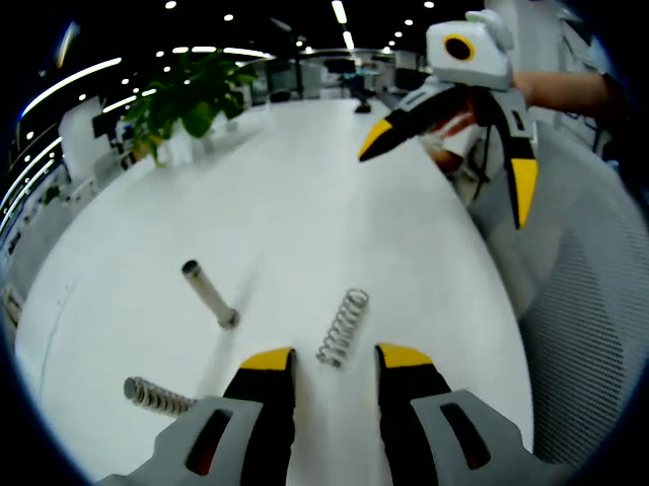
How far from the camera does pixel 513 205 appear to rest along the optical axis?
0.162 m

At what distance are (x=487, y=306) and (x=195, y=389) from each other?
0.217 metres

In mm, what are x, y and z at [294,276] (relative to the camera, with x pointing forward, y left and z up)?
(164, 28, -22)

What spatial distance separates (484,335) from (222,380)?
17.8 centimetres

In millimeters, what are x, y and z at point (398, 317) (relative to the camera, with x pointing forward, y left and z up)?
(134, -45, -46)

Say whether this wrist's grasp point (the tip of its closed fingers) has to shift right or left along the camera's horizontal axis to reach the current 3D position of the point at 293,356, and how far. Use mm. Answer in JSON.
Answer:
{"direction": "left", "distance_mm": 25}

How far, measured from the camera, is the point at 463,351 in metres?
0.110

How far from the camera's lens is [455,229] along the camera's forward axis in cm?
19.8

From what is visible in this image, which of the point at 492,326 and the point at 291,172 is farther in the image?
the point at 291,172

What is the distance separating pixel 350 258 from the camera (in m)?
0.175

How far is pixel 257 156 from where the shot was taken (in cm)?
37.8

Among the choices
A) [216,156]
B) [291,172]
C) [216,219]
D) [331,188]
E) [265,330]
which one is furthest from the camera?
[216,156]

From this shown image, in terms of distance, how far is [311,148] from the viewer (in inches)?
15.38

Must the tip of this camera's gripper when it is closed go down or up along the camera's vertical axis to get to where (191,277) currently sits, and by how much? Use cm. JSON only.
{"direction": "up", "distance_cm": 4.3}

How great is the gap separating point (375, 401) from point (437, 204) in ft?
0.722

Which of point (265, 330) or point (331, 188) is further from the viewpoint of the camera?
point (331, 188)

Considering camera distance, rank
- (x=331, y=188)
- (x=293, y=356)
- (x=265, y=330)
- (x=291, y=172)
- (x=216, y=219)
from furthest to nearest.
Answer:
(x=291, y=172), (x=331, y=188), (x=216, y=219), (x=265, y=330), (x=293, y=356)

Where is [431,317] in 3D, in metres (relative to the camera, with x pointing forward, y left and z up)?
(0.132, -0.069, -0.048)

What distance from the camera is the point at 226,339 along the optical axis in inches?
4.91

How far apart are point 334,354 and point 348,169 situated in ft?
0.860

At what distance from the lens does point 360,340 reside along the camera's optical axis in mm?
125

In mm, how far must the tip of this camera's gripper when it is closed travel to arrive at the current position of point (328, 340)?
10

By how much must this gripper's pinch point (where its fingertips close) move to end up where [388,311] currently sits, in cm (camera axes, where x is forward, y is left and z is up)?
(2.3, -3.6, 1.6)

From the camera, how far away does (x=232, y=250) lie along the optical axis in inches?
7.41

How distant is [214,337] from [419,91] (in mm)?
286

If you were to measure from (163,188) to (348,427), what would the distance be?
18.74 inches

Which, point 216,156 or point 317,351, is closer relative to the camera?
point 317,351
